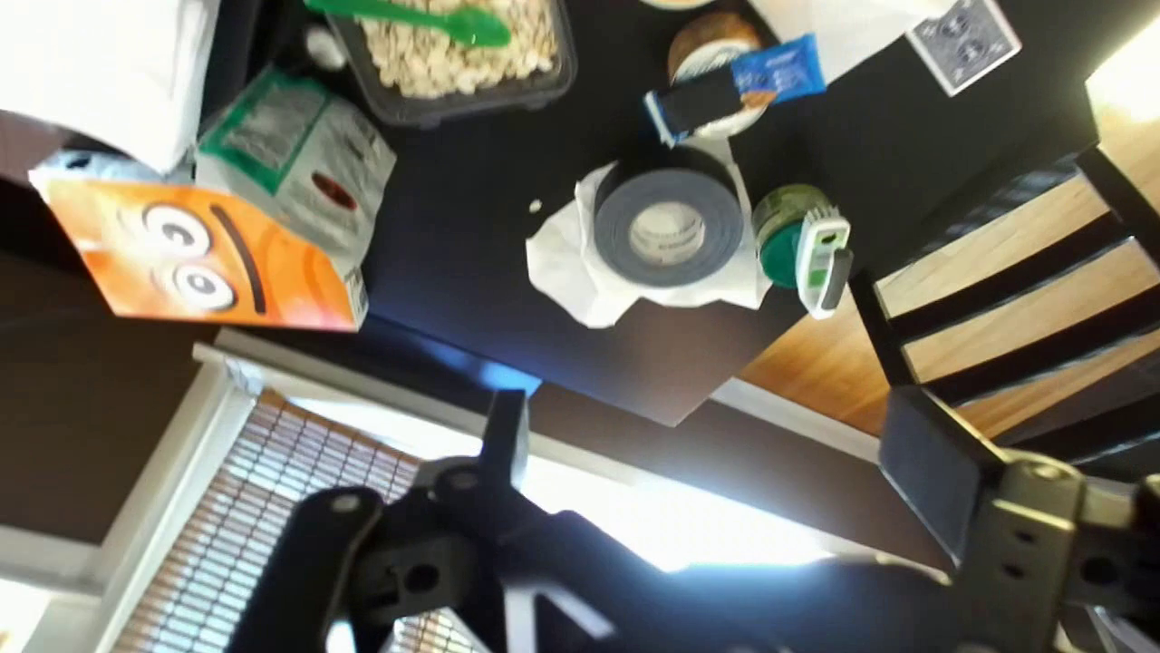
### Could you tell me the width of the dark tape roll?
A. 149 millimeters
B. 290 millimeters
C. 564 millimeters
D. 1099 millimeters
A. 149 millimeters

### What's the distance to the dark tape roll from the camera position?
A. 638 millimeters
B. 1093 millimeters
A. 638 millimeters

